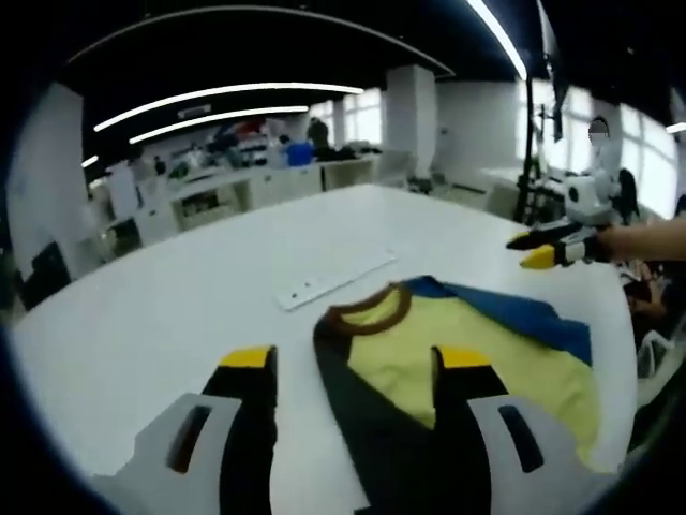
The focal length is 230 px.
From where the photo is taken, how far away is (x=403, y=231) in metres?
0.584

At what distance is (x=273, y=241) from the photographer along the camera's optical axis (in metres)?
0.558

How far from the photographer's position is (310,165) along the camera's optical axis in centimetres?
223.7

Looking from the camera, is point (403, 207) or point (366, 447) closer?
point (366, 447)

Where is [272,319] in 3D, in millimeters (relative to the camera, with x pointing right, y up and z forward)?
(-118, -99, 313)

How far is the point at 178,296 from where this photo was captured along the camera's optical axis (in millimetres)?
350

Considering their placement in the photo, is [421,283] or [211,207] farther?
[211,207]

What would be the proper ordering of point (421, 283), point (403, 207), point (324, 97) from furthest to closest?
point (324, 97) > point (403, 207) > point (421, 283)

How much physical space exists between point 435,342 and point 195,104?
6480mm

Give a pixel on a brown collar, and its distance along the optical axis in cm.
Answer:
[370,308], 32.1 cm

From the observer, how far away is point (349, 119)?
16.477ft

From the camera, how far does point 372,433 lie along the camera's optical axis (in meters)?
0.154

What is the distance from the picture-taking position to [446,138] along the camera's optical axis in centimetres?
406.3

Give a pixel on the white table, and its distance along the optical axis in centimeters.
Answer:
(161, 311), 30.6 centimeters

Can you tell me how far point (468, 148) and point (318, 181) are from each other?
3333 millimetres

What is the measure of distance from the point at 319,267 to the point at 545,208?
2.173m

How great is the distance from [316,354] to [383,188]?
95.1 cm

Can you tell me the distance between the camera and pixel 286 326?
0.301 metres

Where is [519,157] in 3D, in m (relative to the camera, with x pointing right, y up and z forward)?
(3.112, 1.771, 3.124)

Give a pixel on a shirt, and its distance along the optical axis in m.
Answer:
[429,341], 0.259 m
